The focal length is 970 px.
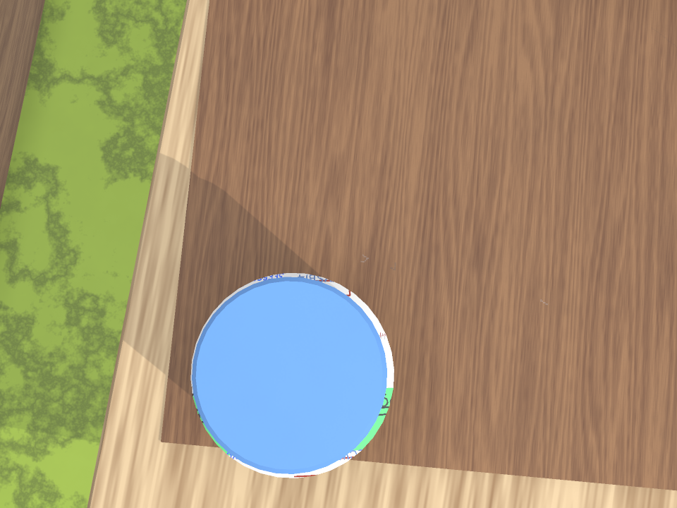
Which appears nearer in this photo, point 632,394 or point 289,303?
point 289,303

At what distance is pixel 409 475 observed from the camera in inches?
19.21

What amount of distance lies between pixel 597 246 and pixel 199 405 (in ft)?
0.74

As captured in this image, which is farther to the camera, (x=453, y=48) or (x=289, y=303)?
(x=453, y=48)

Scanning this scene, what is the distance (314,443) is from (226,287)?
0.13m

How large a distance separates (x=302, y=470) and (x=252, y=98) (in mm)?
209

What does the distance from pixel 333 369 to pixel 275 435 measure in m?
0.04

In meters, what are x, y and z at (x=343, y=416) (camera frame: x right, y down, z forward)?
(0.002, 0.066, 0.395)

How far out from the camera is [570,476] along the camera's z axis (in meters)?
0.48

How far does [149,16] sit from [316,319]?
85.6 cm

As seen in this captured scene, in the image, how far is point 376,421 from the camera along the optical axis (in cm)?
41.2

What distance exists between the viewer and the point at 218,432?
1.297ft

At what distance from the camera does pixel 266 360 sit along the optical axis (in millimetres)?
399

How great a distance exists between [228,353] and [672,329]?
0.23m

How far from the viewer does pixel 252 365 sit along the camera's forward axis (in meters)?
0.40

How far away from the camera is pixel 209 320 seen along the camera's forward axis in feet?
1.32

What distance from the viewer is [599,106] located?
0.51m

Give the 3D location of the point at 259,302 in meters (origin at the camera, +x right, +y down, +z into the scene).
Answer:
(-0.033, 0.020, 0.401)

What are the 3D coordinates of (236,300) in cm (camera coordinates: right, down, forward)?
(-4.2, 2.0, 40.2)

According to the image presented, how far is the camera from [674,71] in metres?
0.51

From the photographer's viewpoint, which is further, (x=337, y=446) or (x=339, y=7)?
(x=339, y=7)
